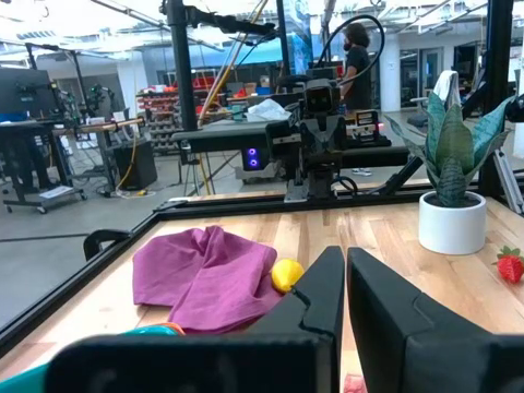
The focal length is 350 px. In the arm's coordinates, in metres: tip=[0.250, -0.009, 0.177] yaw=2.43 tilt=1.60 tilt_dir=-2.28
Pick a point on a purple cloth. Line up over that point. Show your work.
Purple cloth: pixel (201, 268)
Spot straight below the gripper: below the picture
Error right in the picture ≈ -0.186 m
Error up in the picture ≈ 0.348 m
Picture right, in the arm's axes = (cos(yaw), sin(yaw)) = (cos(2.43), sin(2.43)) = (-0.757, 0.653)
Picture up, in the arm's axes = (-sin(yaw), cos(yaw)) = (-0.653, -0.757)
Move = error right · picture right + error up · picture up = -0.186 · (-0.757, 0.653) + 0.348 · (-0.653, -0.757) = (-0.086, -0.385) m
Target = tip + move = (0.250, -0.009) + (-0.086, -0.385) = (0.164, -0.394) m
Length of the move = √((-0.086)² + (-0.385)²) = 0.394 m
Lined up before the move (within 0.02 m)? 0.394 ≥ 0.02, so no
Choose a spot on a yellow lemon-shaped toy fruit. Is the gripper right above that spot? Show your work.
Yellow lemon-shaped toy fruit: pixel (288, 271)
Spot straight below the gripper: below the picture
Error right in the picture ≈ -0.054 m
Error up in the picture ≈ 0.280 m
Picture right, in the arm's axes = (cos(yaw), sin(yaw)) = (cos(2.43), sin(2.43)) = (-0.757, 0.653)
Picture up, in the arm's axes = (-sin(yaw), cos(yaw)) = (-0.653, -0.757)
Move = error right · picture right + error up · picture up = -0.054 · (-0.757, 0.653) + 0.280 · (-0.653, -0.757) = (-0.142, -0.247) m
Target = tip + move = (0.250, -0.009) + (-0.142, -0.247) = (0.108, -0.256) m
Length of the move = √((-0.142)² + (-0.247)²) = 0.285 m
Lined up (within 0.02 m)? 0.285 ≥ 0.02, so no
